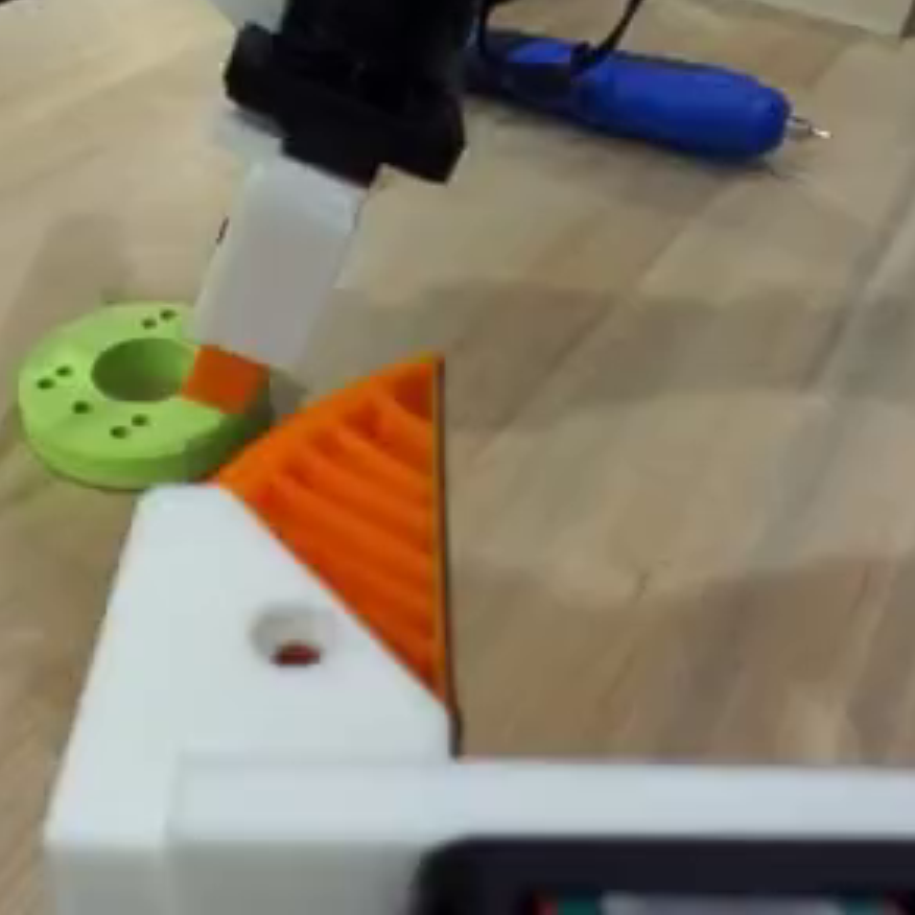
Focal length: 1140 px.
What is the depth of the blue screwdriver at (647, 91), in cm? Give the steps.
Actual span ≈ 4.5 cm
Edges: (635, 140), (656, 58)
Span in the image = √((656 − 635)² + (140 − 58)²) = 85 px
Depth = focal length × actual span ÷ span in the image = 1140 × 4.5 ÷ 85 = 60.4 cm
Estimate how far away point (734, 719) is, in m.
0.341
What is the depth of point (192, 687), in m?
0.125
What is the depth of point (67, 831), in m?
0.111
